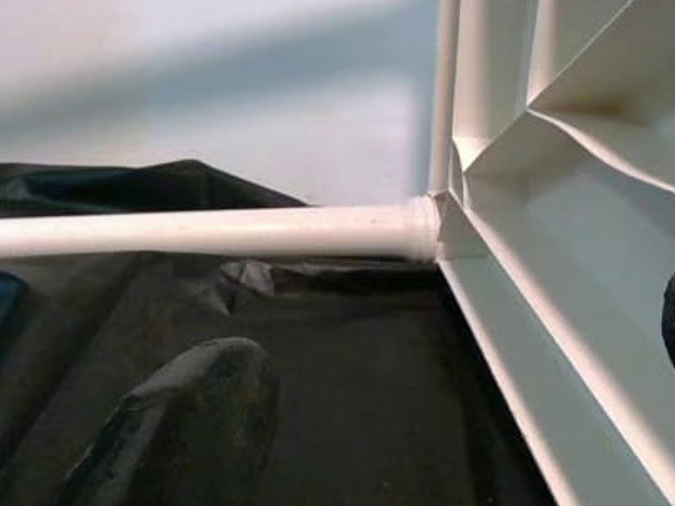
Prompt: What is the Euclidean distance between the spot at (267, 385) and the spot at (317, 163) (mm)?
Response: 485 mm

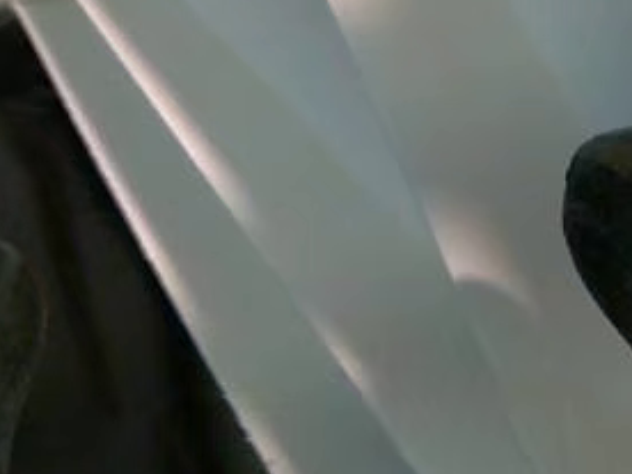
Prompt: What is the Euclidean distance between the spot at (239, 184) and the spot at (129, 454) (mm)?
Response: 111 mm

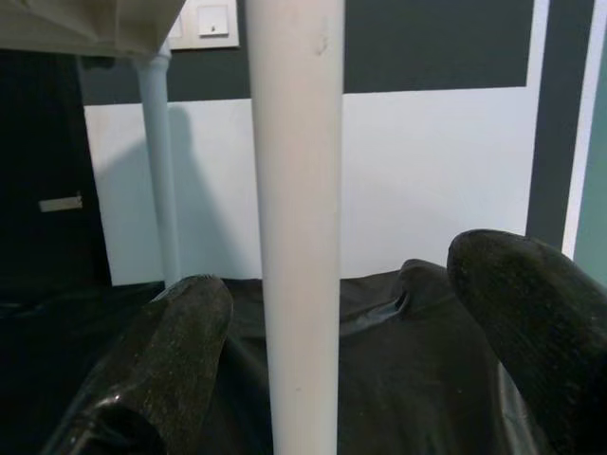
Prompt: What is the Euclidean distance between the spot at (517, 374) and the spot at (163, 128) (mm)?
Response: 469 mm

